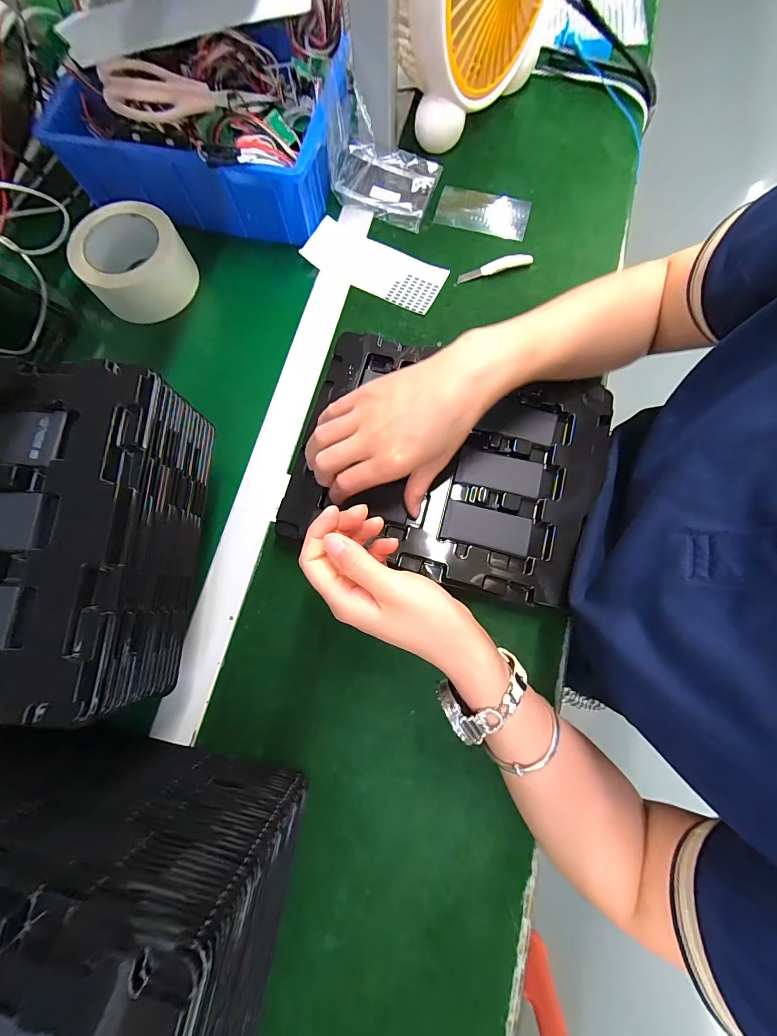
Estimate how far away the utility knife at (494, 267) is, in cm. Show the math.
Edges: (457, 277), (533, 257)
True span across the line of sight ≈ 8.9 cm
Span in the image = √((533 - 457)² + (277 - 257)²) = 79 px
Focal length ≈ 370 px
Distance from the camera = focal length × true span / span in the image = 370 × 8.9 / 79 = 41.7 cm
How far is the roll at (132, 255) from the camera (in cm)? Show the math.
Edges: (90, 213), (183, 311)
True span across the line of sight ≈ 14.8 cm
Span in the image = √((183 - 90)² + (311 - 213)²) = 135 px
Distance from the camera = focal length × true span / span in the image = 370 × 14.8 / 135 = 40.6 cm
